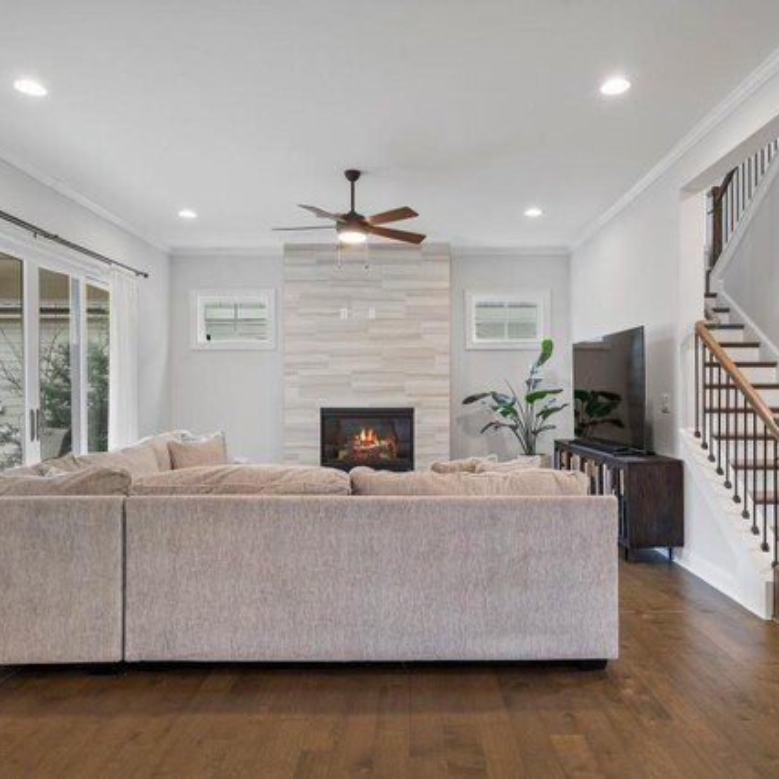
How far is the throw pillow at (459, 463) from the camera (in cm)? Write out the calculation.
Edge pixels: (430, 467), (496, 460)
Real size ≈ 30.9 cm
Size in the image = √((496 − 430)² + (467 − 460)²) = 66 px
Focal length ≈ 680 px
Depth = focal length × real size ÷ size in the image = 680 × 30.9 ÷ 66 = 318.4 cm
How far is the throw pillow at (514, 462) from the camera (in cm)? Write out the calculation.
Edge pixels: (475, 468), (544, 460)
Real size ≈ 32.0 cm
Size in the image = √((544 − 475)² + (468 − 460)²) = 69 px
Depth = focal length × real size ÷ size in the image = 680 × 32.0 ÷ 69 = 315.4 cm
